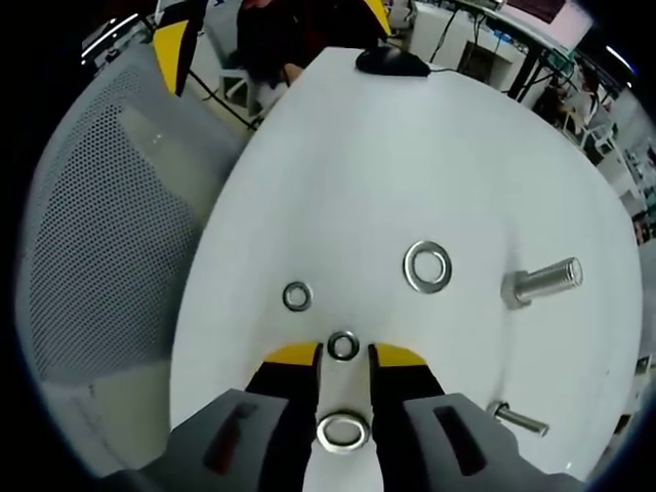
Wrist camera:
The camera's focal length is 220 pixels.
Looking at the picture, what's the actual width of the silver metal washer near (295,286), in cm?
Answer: 1.9 centimeters
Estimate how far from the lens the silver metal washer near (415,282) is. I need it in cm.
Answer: 13.0 centimeters
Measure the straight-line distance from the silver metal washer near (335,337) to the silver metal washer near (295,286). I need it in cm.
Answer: 3.9 centimeters
